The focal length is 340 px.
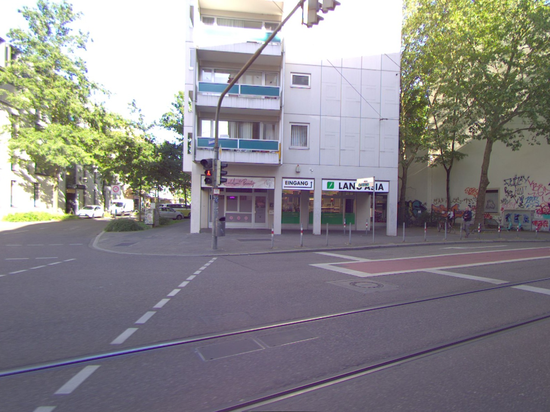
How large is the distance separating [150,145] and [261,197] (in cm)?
1232

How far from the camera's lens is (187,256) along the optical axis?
1060 centimetres

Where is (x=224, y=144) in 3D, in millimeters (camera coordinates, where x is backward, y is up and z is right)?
(-17751, 3105, -2642)

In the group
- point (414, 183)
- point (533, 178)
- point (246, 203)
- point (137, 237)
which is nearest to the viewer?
point (137, 237)

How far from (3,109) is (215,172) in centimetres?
3235

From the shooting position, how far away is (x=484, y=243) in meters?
16.1

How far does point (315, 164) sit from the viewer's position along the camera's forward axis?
19561 millimetres

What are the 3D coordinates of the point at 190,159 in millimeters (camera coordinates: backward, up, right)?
(-18887, 2452, -4674)

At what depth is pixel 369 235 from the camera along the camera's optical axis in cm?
1868

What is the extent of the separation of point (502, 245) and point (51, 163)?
114 feet

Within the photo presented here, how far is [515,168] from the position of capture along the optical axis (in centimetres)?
2759

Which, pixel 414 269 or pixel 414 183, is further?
pixel 414 183

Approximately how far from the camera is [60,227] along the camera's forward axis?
73.8 ft

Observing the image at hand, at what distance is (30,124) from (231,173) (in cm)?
3071

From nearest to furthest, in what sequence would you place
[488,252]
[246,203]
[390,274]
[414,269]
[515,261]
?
[390,274] → [414,269] → [515,261] → [488,252] → [246,203]

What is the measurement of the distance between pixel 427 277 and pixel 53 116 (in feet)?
127

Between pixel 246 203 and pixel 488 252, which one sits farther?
pixel 246 203

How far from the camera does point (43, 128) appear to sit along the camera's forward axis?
35560 mm

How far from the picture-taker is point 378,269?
340 inches

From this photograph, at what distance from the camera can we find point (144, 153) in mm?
27711

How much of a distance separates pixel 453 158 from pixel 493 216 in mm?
6453

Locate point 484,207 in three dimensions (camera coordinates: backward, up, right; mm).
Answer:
(-29891, -106, 18850)

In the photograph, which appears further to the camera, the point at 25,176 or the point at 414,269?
the point at 25,176
